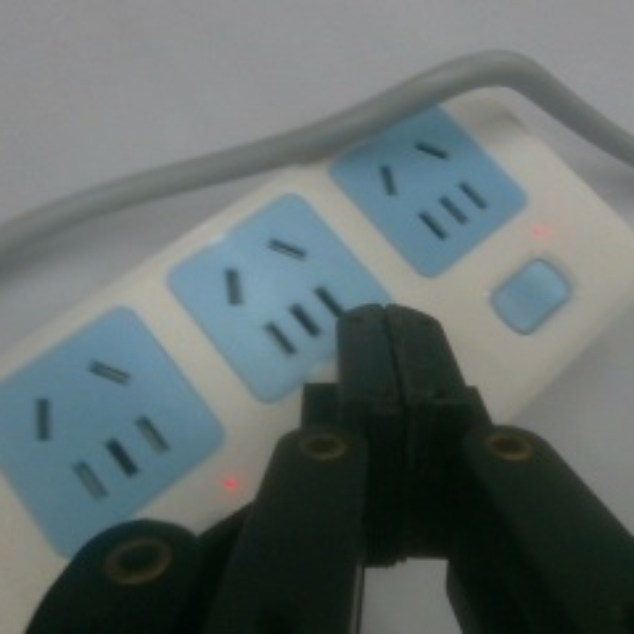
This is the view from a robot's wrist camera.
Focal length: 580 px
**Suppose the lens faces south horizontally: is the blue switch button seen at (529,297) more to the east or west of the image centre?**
west

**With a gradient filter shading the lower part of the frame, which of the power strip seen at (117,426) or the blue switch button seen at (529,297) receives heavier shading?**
the power strip

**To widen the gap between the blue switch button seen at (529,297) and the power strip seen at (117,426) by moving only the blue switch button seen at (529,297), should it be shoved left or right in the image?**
right

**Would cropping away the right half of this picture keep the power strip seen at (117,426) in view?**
yes

